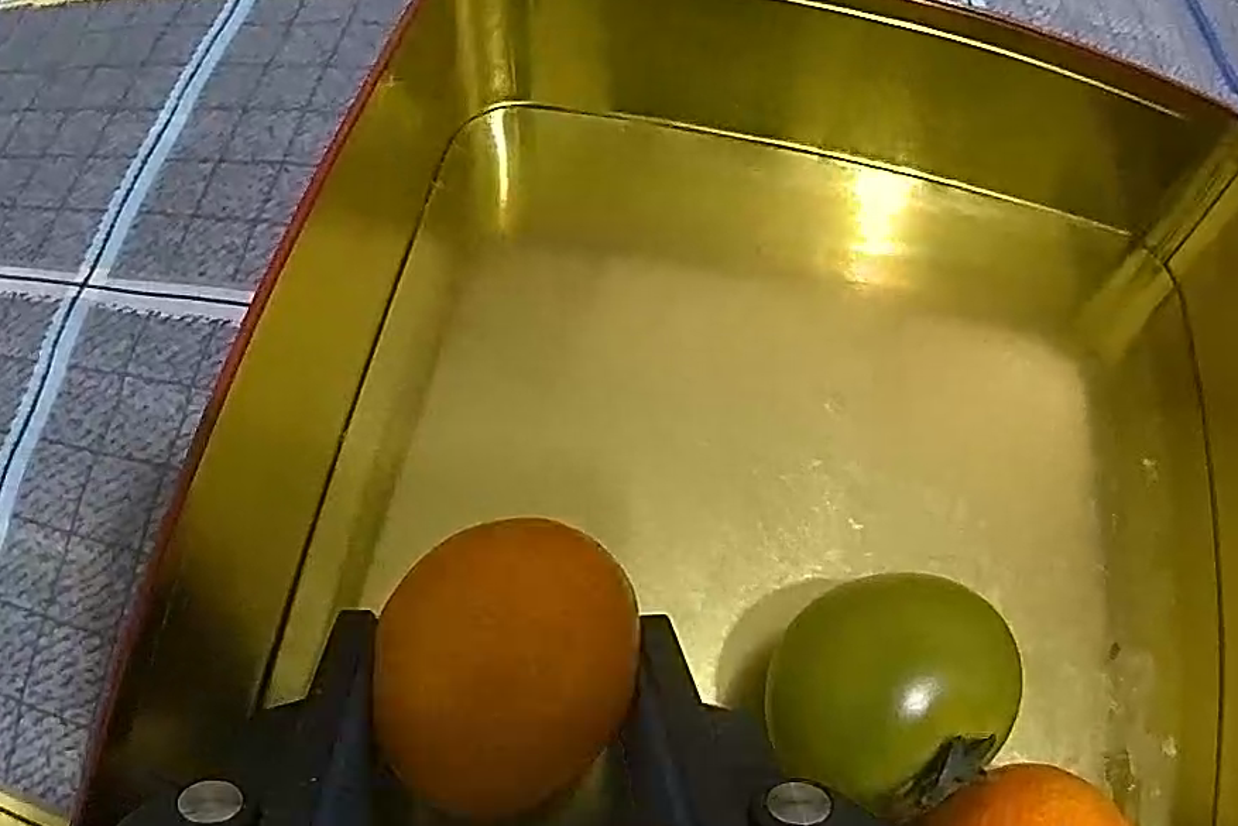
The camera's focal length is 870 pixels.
1. To move the view from the green tomato @ <894, 693> over to the round orange fruit @ <508, 665>, should the camera pan left or right?
left
2. Suppose this picture is shown in an ordinary, unmirrored preview. Does the green tomato @ <894, 693> appear on the left or right side of the round orange fruit @ <508, 665>?
right
